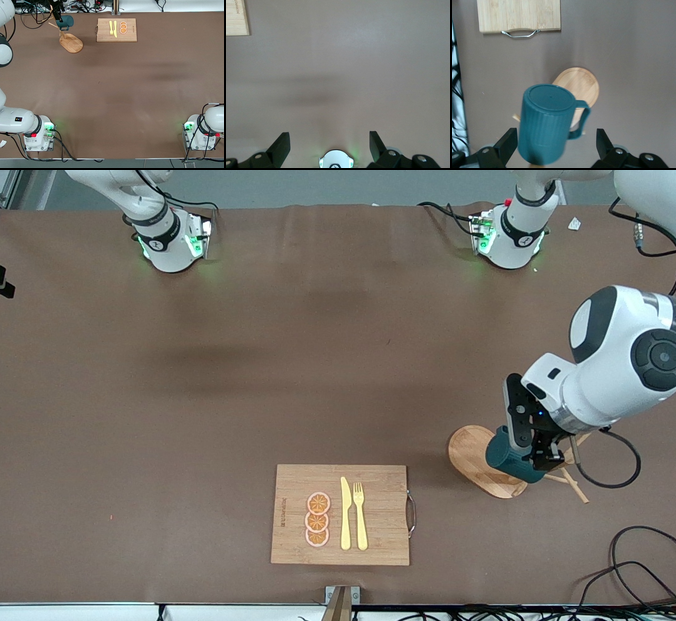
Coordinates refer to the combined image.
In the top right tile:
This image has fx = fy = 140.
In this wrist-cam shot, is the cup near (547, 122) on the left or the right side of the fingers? left
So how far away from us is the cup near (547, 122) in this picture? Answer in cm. 17
